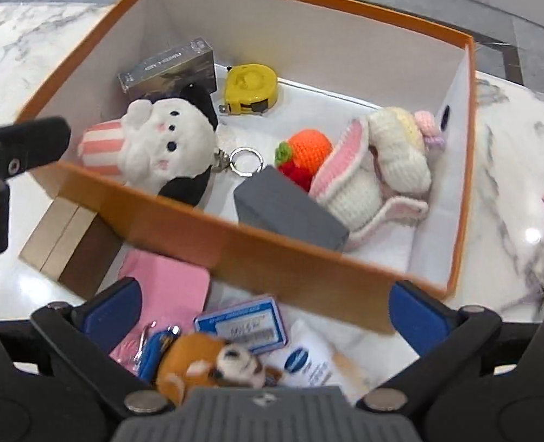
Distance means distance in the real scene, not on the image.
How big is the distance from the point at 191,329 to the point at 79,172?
0.130 meters

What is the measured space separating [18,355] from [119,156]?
23.4 cm

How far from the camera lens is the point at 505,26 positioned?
104.8cm

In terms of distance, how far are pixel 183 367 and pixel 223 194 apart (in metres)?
0.163

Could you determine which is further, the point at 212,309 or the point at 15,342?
the point at 212,309

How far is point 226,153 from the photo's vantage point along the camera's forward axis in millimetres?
355

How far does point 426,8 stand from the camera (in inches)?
42.03

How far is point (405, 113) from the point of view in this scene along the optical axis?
0.951ft

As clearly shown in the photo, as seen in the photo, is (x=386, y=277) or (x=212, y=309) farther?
(x=212, y=309)

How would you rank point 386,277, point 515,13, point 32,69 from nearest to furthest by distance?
1. point 386,277
2. point 32,69
3. point 515,13

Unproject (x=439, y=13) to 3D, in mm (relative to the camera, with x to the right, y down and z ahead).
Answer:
(521, -628, 1060)

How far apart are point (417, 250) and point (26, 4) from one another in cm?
65.0

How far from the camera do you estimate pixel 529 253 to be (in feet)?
1.039

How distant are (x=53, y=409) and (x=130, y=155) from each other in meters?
0.258

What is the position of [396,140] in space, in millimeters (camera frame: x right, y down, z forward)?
(88, -56, 275)

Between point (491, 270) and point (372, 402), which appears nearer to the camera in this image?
point (372, 402)

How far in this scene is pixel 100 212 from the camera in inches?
10.55

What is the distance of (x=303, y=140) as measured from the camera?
1.045ft

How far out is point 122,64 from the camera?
331mm

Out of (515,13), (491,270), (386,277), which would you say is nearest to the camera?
(386,277)

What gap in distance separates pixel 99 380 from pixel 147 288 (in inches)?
9.29

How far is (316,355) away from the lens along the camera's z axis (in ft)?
0.905

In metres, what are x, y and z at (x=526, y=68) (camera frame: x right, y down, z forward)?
(0.752, -0.432, 0.966)
